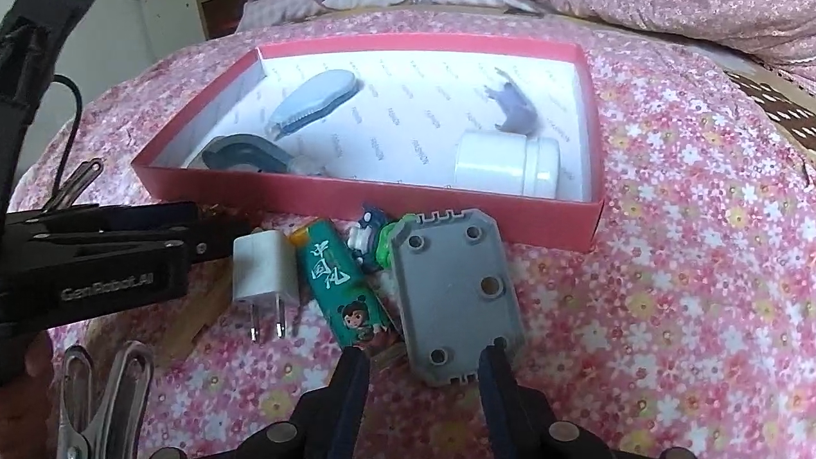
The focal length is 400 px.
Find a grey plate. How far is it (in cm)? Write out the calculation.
Position in the image: (458, 294)
Edge pixels: (437, 213), (473, 376)
Size in the image = √((473 − 437)² + (376 − 213)²) = 167 px
True size ≈ 6.6 cm
Depth = focal length × true size ÷ size in the image = 400 × 6.6 ÷ 167 = 15.8 cm
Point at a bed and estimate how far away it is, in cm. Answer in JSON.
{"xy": [715, 287], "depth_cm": 15.0}
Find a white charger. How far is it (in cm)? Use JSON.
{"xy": [263, 274], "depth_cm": 15.2}
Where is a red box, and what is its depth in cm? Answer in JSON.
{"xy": [355, 201], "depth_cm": 17.9}
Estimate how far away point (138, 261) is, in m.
0.103
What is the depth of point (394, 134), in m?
0.237
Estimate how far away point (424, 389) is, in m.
0.141
